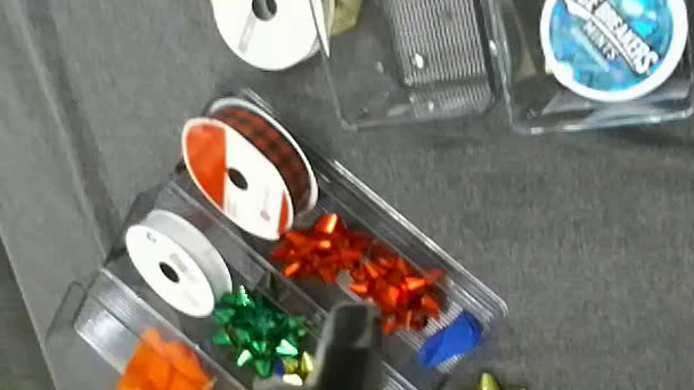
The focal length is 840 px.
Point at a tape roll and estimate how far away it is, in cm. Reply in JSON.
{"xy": [178, 263], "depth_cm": 57.9}
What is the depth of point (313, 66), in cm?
57.2
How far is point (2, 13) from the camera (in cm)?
66.0
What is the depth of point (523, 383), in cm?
62.0
